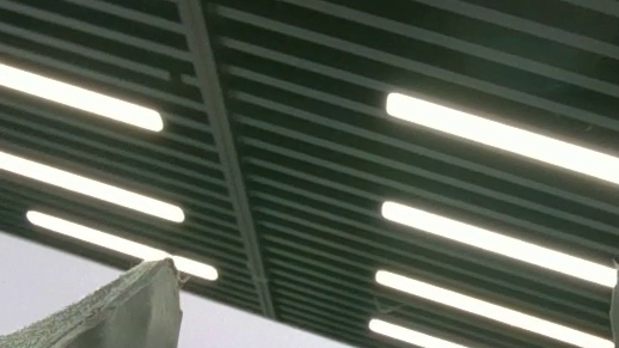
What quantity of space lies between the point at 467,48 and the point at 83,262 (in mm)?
1419

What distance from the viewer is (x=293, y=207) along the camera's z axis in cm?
349.2

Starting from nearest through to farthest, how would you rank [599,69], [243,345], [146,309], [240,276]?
[146,309] → [243,345] → [599,69] → [240,276]

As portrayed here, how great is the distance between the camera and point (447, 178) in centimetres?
283.4

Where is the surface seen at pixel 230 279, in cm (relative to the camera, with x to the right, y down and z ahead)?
(-43.9, 60.0, 448.3)

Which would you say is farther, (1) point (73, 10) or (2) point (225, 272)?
(2) point (225, 272)

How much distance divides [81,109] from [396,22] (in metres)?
1.80

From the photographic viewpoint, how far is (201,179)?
3659 mm

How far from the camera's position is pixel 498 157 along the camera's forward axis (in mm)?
2599

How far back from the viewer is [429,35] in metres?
2.18

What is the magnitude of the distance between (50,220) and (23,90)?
1.31 meters

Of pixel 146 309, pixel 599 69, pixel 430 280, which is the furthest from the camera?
pixel 430 280

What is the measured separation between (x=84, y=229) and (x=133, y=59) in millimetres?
1840

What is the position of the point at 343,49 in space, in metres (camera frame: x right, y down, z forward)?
(0.110, -0.382, 2.402)

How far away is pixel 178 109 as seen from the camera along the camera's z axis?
127.21 inches

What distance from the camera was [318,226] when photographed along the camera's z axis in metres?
3.55

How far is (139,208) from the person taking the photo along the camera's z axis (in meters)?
4.08

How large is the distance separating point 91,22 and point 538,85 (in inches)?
62.93

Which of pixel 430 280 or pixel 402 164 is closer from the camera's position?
pixel 402 164

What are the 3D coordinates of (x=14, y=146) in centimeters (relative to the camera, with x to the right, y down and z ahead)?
(-148.1, -13.7, 412.7)

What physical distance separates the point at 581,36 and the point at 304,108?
1.07m

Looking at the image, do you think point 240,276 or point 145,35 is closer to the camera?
point 145,35

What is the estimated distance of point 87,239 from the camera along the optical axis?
456.4 centimetres
